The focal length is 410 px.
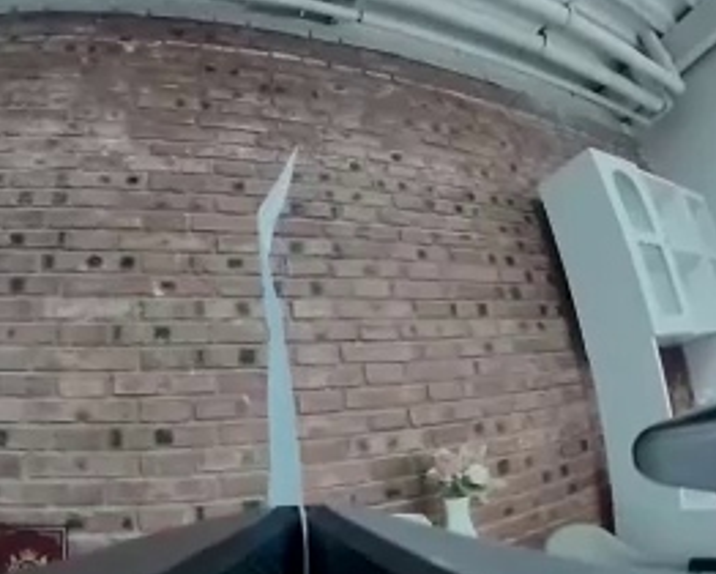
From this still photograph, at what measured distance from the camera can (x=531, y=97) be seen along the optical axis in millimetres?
1850

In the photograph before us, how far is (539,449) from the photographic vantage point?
116.7cm

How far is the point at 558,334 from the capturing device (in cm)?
135.3

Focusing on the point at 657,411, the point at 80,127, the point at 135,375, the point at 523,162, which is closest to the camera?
the point at 135,375

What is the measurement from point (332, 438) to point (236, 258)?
496mm

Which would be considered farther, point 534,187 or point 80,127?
point 534,187

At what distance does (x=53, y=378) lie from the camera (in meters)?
0.719

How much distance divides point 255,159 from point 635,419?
134.5 cm

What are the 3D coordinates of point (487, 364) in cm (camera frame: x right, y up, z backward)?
(37.9, -22.4, -118.8)

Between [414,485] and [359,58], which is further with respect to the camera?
[359,58]

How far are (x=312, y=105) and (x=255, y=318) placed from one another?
2.438 ft

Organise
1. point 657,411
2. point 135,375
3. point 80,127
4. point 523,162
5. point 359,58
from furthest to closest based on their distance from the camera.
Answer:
point 523,162 → point 359,58 → point 657,411 → point 80,127 → point 135,375

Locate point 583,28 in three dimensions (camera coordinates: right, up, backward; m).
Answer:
(0.934, 1.026, -1.452)

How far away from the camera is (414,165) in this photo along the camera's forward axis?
1.345 metres

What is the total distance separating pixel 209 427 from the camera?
0.827 m

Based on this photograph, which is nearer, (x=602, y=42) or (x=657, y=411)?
(x=657, y=411)

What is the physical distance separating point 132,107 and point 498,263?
1.222 metres

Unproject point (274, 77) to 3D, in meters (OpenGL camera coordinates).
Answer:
(-0.257, 0.691, -1.253)

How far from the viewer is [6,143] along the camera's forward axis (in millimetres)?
825

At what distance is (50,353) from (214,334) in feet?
1.223

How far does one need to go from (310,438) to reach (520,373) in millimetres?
686

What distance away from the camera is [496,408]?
1.149 metres

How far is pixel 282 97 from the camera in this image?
4.052 feet
